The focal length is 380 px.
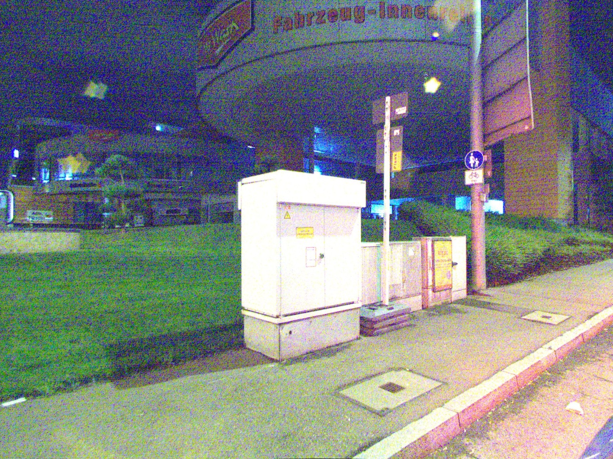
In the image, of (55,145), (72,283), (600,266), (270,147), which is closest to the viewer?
(72,283)

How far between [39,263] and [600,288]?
10.8 m

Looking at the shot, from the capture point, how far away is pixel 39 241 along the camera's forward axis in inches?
277

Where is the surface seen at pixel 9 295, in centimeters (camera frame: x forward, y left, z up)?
(484, 366, -79)

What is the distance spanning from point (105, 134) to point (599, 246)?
50909 millimetres

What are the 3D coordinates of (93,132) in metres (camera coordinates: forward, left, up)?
(48.37, 26.55, 11.65)

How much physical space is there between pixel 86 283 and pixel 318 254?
3.53m

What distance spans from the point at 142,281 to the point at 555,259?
13466 mm

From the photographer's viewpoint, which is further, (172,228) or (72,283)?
(172,228)

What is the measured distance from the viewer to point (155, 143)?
1927 inches

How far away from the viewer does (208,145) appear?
51.5m

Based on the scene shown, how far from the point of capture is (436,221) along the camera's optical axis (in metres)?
12.6

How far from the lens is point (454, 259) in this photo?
6961 mm

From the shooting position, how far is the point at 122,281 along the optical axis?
584 centimetres

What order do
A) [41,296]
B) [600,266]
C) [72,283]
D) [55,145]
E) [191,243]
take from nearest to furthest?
[41,296]
[72,283]
[191,243]
[600,266]
[55,145]

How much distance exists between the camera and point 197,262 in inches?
301

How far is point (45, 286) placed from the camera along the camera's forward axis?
17.1 ft

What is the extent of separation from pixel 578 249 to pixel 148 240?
17.2m

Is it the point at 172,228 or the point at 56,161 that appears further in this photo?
the point at 56,161

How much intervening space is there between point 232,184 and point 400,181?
23.1 metres

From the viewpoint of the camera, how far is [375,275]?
548 cm

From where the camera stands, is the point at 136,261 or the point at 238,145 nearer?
the point at 136,261

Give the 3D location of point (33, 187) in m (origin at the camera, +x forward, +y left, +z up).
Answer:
(54.79, 38.28, 5.72)
